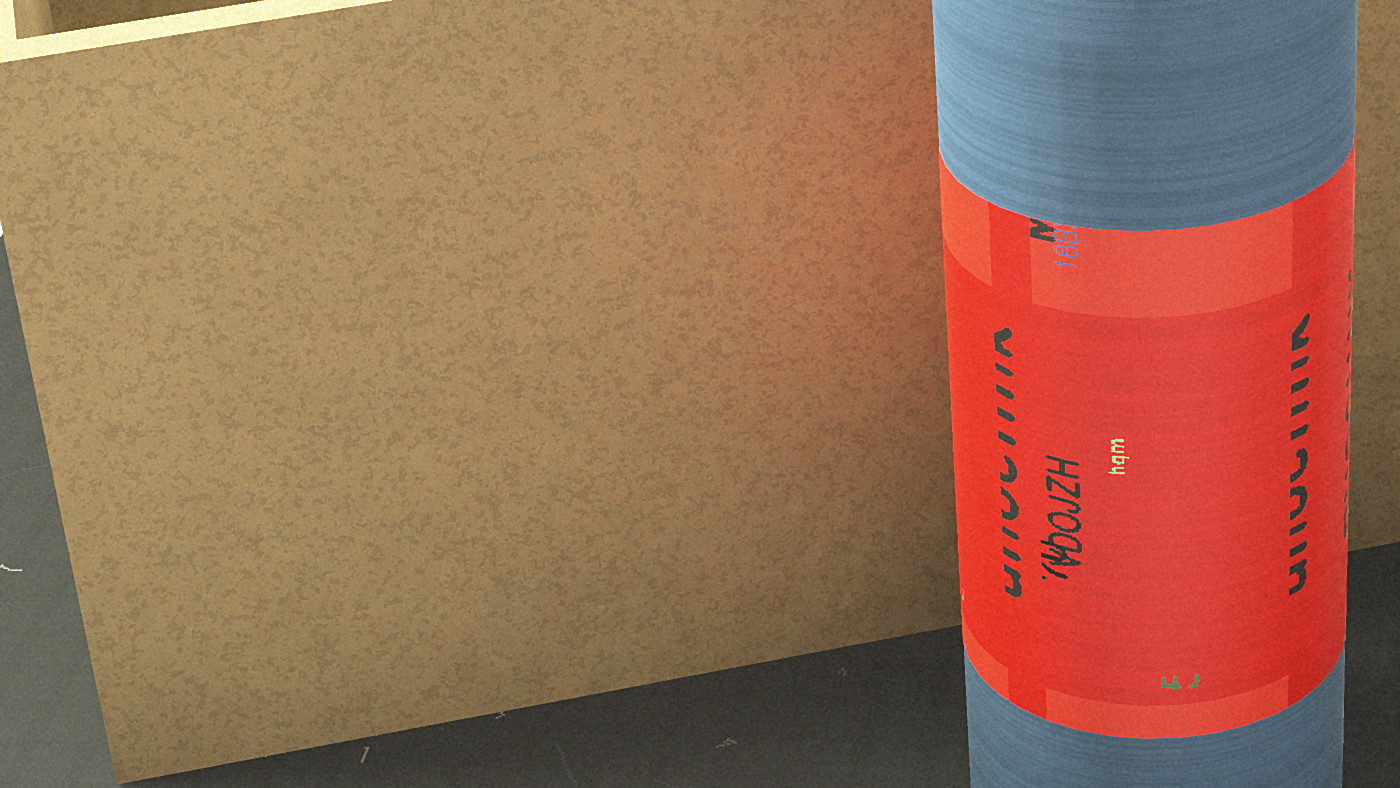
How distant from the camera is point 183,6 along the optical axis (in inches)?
38.08

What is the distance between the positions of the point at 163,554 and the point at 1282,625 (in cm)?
23.0

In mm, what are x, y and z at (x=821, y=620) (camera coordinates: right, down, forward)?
(27, 50, 758)

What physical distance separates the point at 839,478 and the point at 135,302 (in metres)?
0.157

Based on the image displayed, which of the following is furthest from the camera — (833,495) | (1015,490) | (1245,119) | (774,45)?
(833,495)

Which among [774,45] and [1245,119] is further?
[774,45]

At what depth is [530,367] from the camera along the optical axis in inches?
27.99

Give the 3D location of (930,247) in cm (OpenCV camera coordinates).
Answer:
(4.8, -3.0, 71.7)

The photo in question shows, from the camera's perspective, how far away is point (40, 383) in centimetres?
68.9

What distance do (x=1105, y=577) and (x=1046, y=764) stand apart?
49 mm

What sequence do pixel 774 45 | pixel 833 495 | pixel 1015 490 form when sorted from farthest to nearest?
pixel 833 495, pixel 774 45, pixel 1015 490

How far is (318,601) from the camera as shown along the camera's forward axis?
0.728m

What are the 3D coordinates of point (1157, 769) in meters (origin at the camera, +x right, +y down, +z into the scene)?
(0.088, 0.072, 0.662)

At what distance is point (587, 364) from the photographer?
0.713m

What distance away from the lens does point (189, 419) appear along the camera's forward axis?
2.297 ft

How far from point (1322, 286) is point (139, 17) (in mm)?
445

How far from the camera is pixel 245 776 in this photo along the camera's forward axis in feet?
2.423

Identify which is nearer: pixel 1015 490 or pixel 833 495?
pixel 1015 490

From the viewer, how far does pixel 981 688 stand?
682 mm

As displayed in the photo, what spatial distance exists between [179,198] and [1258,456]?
0.215 m

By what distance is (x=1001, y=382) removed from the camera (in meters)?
0.634

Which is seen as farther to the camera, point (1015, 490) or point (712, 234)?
point (712, 234)
